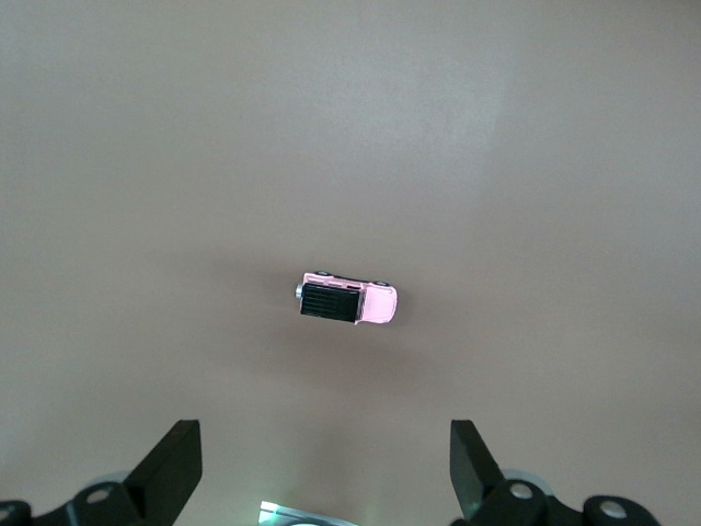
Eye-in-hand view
Q: how far the pink jeep toy from gripper fingers
A: Looks like 14.6 in.
